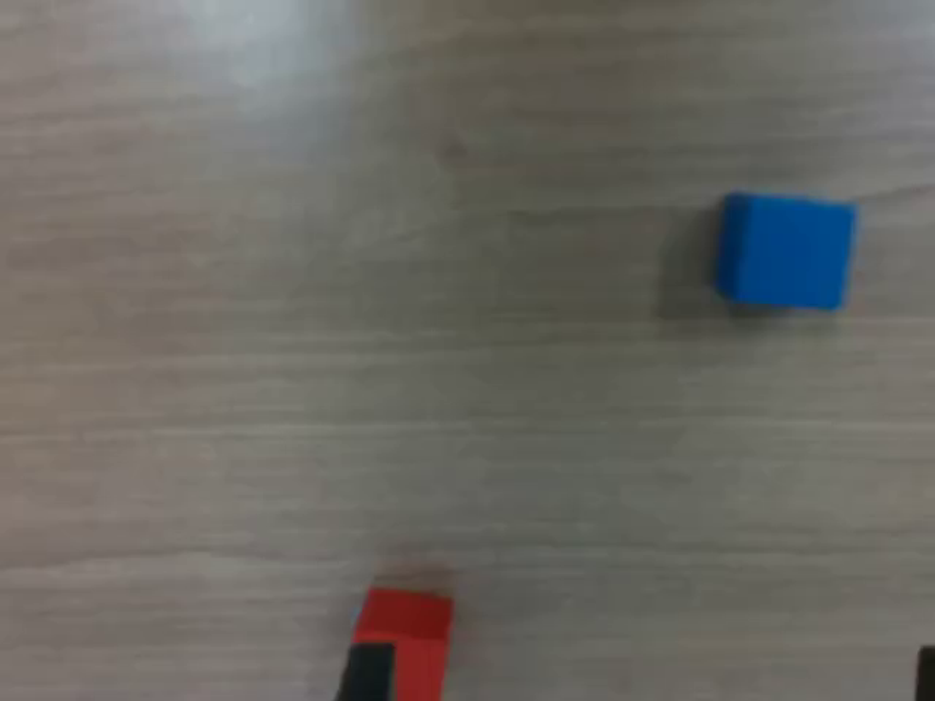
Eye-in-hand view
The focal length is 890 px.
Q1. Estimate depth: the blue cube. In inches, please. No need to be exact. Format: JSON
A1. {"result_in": 8}

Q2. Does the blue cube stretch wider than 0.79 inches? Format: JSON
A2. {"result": true}

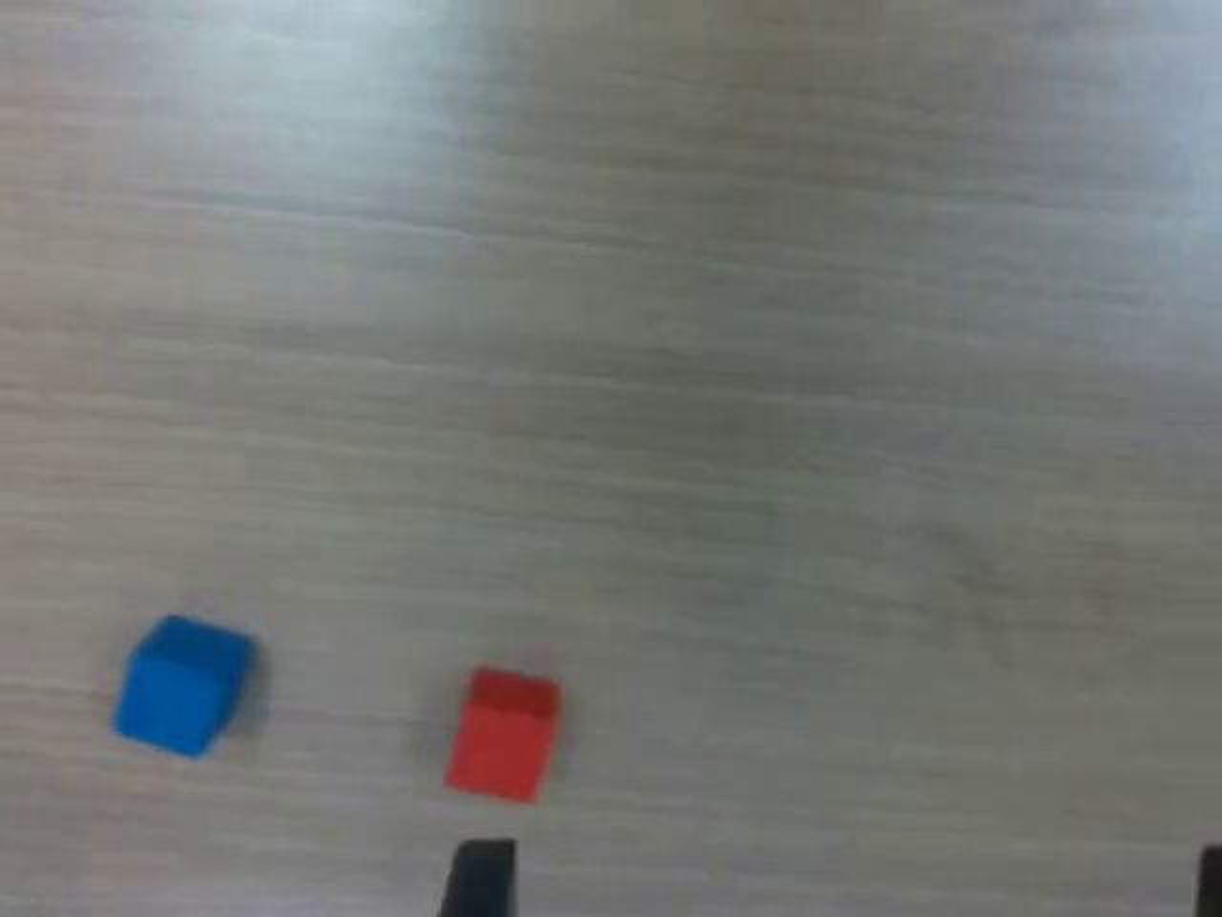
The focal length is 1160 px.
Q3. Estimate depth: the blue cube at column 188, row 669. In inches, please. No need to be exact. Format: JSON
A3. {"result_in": 12}

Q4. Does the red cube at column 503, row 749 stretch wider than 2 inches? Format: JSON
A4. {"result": false}

